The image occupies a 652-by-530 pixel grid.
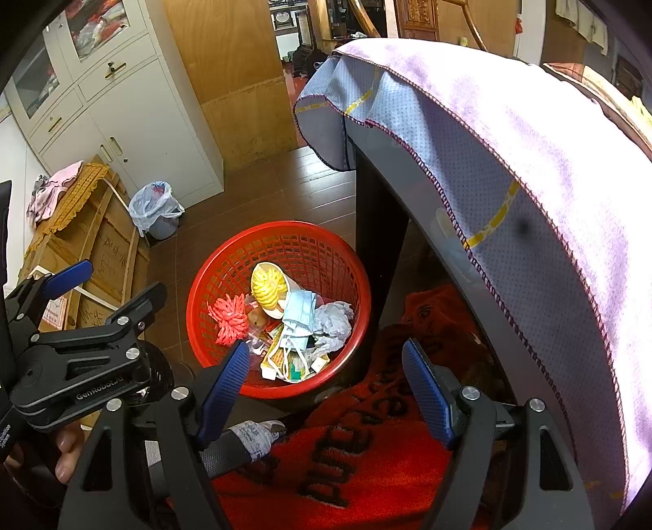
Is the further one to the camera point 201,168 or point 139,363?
point 201,168

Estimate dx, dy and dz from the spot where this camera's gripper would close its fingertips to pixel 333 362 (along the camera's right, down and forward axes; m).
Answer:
(0.004, 0.042, 0.095)

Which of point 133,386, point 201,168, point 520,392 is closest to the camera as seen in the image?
point 133,386

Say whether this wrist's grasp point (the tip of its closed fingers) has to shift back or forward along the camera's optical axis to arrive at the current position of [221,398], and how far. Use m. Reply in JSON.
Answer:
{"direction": "back", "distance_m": 0.052}

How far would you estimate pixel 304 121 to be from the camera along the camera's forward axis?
0.259 meters

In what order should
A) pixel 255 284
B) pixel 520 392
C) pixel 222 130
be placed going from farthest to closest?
pixel 222 130 → pixel 255 284 → pixel 520 392

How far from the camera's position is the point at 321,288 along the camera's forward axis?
35.5 cm

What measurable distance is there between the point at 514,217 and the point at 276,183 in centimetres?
132.5

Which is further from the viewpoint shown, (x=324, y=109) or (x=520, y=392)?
(x=324, y=109)

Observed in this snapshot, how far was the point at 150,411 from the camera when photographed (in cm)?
6.3

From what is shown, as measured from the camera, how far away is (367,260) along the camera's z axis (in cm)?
46.1

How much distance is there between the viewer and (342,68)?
0.536ft

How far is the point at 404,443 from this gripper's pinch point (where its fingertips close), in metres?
0.125

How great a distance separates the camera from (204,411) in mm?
64

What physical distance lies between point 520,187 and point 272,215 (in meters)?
1.135

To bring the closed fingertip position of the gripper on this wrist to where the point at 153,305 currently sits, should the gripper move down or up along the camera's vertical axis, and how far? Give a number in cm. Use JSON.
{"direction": "up", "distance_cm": 1.9}

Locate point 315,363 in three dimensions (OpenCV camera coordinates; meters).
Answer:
(-0.013, 0.089, 0.252)

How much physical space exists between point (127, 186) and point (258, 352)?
126.9 centimetres

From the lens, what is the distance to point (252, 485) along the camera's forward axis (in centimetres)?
15.7

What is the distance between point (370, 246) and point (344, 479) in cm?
35.6

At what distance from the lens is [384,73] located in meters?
0.116

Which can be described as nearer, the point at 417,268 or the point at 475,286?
the point at 475,286

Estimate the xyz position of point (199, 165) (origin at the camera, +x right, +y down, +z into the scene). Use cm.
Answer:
(-65.7, -57.3, 106.5)

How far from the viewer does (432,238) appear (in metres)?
0.176

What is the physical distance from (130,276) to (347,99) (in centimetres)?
111.8

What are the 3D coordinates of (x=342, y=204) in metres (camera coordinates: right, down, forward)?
(0.068, -0.339, 1.123)

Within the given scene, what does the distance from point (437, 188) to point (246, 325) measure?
26.1 centimetres
